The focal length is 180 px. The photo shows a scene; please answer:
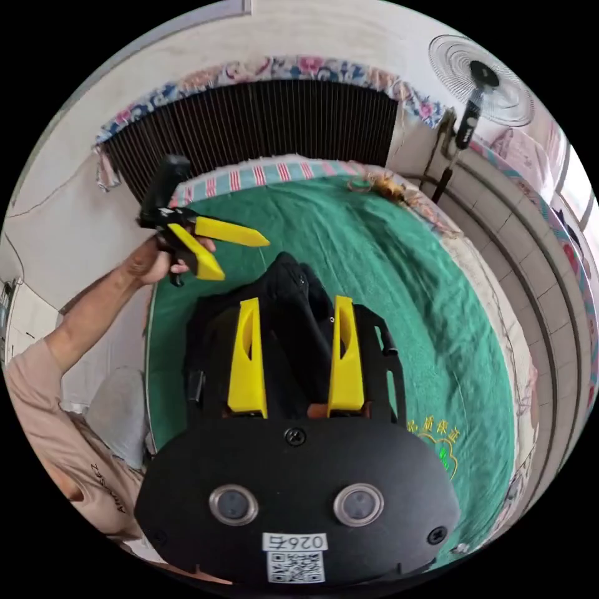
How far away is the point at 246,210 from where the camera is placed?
53.1cm

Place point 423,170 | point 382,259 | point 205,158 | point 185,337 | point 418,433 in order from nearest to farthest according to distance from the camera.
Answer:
point 418,433 < point 185,337 < point 382,259 < point 205,158 < point 423,170

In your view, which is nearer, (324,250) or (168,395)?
(168,395)

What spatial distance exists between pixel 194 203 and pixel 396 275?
2.513ft

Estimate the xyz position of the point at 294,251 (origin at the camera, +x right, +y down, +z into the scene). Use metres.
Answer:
(-0.019, -0.134, 0.438)

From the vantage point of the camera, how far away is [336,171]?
25.78 inches

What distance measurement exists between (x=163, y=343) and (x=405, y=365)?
52.2cm

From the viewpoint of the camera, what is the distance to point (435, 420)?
0.25 metres

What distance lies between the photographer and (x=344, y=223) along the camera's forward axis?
1.623ft

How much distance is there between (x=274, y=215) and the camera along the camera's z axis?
0.51 metres

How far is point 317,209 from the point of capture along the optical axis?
1.727 ft

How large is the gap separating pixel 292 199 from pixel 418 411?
0.70 m

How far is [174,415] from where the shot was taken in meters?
0.26

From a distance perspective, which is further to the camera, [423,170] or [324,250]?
[423,170]

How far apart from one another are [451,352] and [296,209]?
1.935 feet

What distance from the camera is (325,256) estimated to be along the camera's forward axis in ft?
1.41

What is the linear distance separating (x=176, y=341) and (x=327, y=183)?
0.74m

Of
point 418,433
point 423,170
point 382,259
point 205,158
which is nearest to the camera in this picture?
point 418,433

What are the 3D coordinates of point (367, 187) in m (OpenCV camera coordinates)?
(0.252, -0.447, 0.566)

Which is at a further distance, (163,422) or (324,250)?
(324,250)

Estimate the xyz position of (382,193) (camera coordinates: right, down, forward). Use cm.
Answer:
(29.9, -40.8, 54.1)

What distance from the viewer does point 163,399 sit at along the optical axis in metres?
0.27

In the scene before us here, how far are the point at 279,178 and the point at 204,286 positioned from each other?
545mm
